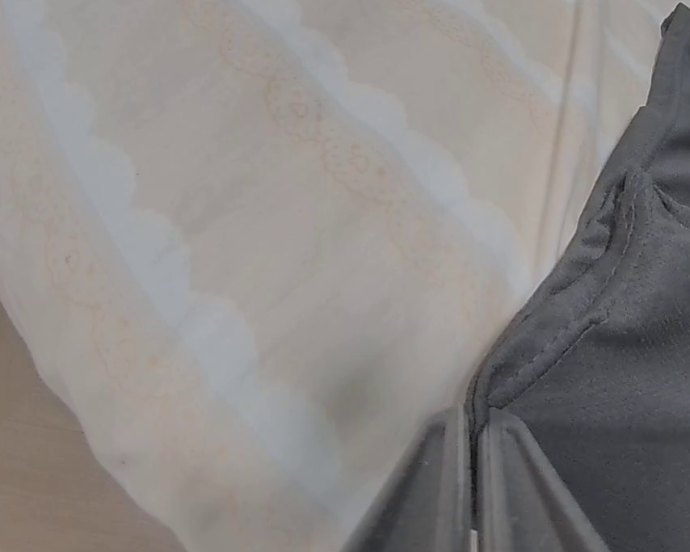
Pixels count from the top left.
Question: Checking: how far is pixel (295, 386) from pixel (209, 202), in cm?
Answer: 5.3 centimetres.

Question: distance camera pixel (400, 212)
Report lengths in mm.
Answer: 120 millimetres.

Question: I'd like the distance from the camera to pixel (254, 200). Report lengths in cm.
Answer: 11.7 centimetres.

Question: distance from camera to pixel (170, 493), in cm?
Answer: 10.2 centimetres.

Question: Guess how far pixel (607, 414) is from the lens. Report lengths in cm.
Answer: 10.0 centimetres.

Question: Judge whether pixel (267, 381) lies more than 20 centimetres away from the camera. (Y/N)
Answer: N.

